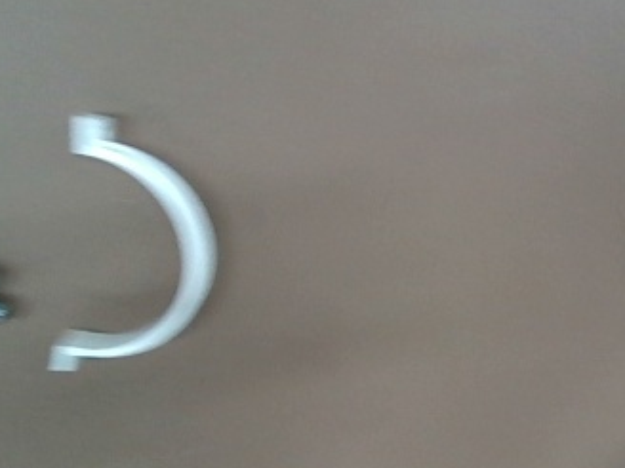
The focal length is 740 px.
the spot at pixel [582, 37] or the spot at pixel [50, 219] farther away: spot at pixel [50, 219]
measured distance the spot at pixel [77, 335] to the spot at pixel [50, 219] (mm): 91
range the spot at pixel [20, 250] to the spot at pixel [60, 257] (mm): 29
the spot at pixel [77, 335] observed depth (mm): 594
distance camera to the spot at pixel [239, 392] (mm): 600
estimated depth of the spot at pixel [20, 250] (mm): 584
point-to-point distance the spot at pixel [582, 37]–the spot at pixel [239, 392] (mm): 374
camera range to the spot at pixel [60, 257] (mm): 583
